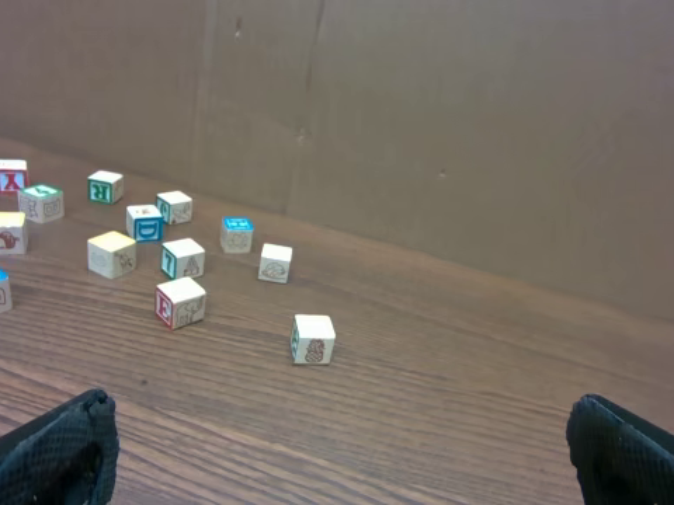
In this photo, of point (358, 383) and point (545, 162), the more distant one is point (545, 162).
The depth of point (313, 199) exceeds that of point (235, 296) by 8 inches.
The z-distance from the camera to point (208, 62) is 23 inches.
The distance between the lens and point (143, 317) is 15 inches.
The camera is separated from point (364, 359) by 16 inches.
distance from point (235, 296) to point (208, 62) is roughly 13 inches
